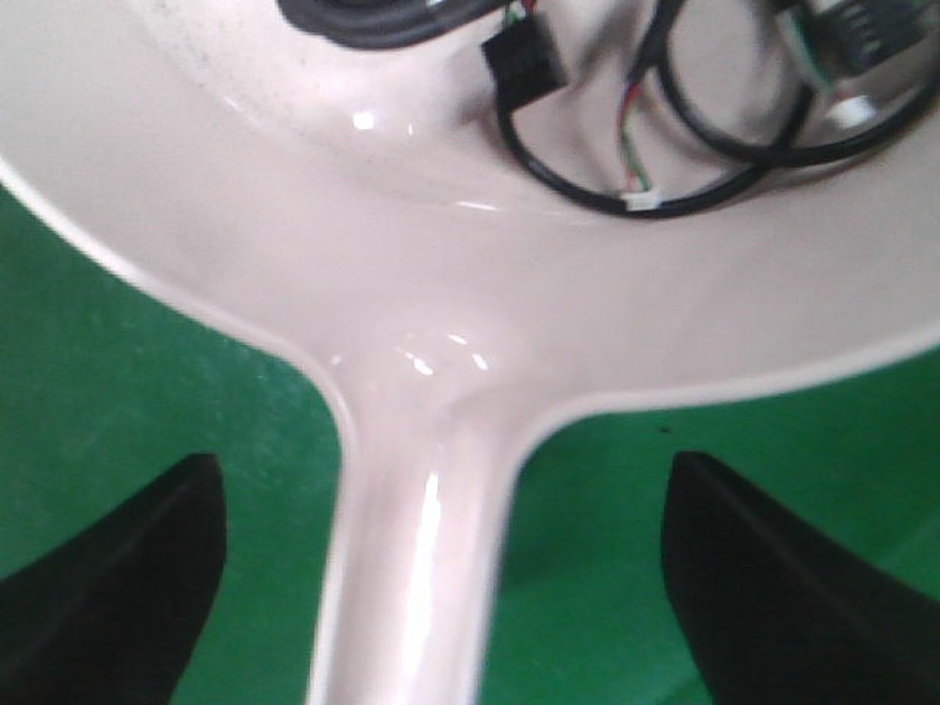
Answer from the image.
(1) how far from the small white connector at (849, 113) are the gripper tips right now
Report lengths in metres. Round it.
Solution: 0.11
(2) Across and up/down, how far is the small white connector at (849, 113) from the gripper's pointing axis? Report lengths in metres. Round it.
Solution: 0.08 right, then 0.06 up
